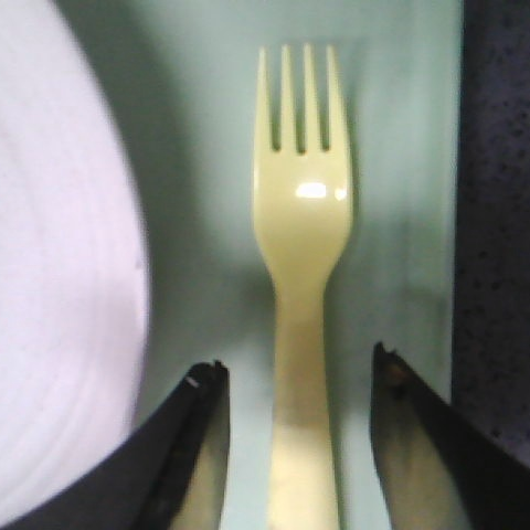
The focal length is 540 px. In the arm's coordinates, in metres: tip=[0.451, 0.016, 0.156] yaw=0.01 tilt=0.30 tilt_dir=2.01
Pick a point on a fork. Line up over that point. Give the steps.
Fork: at (301, 184)
Where the gripper would land: (313, 362)
Offset right in the picture: about -0.002 m
Offset up in the picture: about 0.047 m
Picture right, in the arm's axes = (cos(yaw), sin(yaw)) = (cos(0.01), sin(0.01)) = (1.000, 0.010)
Picture up, in the arm's axes = (-sin(yaw), cos(yaw)) = (-0.010, 1.000)
Move = offset right * picture right + offset up * picture up = -0.002 * (1.000, 0.010) + 0.047 * (-0.010, 1.000) = (-0.002, 0.047) m
New position = tip + move = (0.451, 0.016) + (-0.002, 0.047) = (0.449, 0.063) m
Length of the move = sqrt((-0.002)^2 + 0.047^2) = 0.047 m
Lined up before the move (within 0.02 m)? 0.047 >= 0.02, so no
